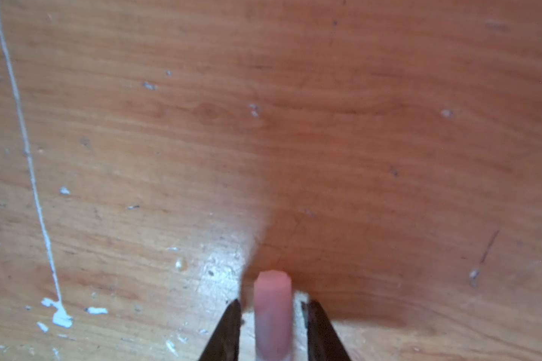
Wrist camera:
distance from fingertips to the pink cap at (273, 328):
0.7 centimeters.
